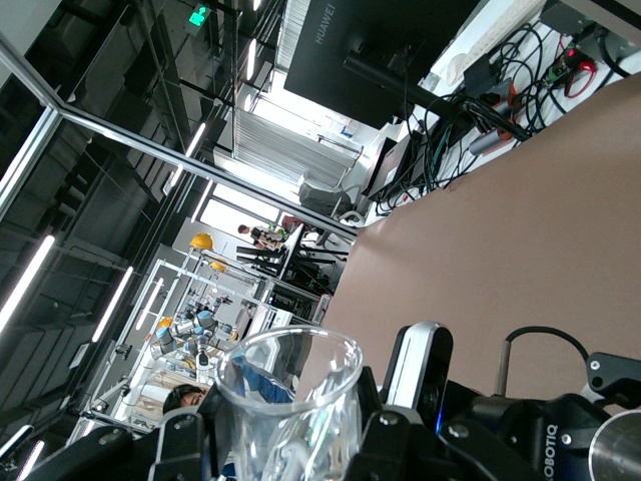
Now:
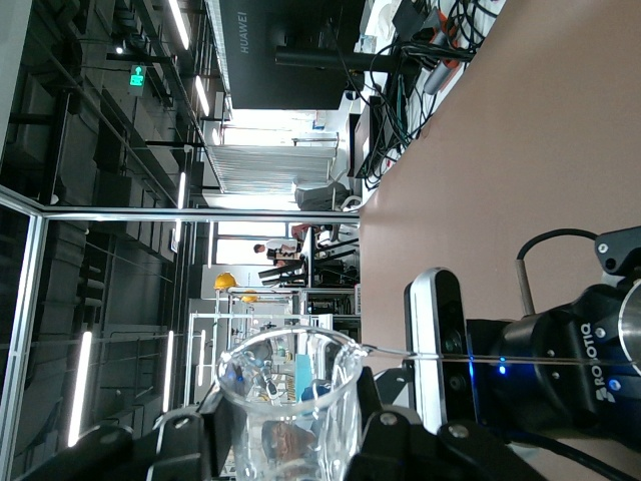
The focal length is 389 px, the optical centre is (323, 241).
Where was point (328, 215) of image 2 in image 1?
[324, 220]
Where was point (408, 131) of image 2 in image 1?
[436, 177]
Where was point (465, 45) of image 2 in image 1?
[523, 124]
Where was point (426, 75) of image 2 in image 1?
[475, 135]
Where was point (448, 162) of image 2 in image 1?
[465, 223]
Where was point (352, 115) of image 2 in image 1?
[388, 139]
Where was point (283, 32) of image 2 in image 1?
[362, 40]
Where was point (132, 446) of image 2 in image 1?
on the gripper
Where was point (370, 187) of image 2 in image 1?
[379, 213]
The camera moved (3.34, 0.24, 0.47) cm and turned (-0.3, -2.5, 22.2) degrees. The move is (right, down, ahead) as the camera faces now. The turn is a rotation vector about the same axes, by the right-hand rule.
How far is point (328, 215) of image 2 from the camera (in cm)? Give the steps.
Match in image 1: (324, 220)
Lens distortion: small
Corrected for the turn = (324, 220) rotated by (0.3, 2.5, -22.2) degrees = (332, 216)
Shift in x = 332 - 328 = 4 px, too small to triangulate
Estimated depth ~ 149.8 cm
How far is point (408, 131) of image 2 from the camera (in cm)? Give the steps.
Match in image 1: (436, 177)
Lens distortion: small
Corrected for the turn = (436, 177) rotated by (0.3, 2.5, -22.2) degrees = (421, 132)
Shift in x = 421 - 408 = 13 px
Pixels from centre = 421 - 323 = 98 px
Depth = (focal length * move right - pixels from centre * move ahead) / shift = (389 * 3.34 - 98 * 0.47) / 13 = (1299.26 - 46.06) / 13 = 1253.2 / 13 = 96.4 cm
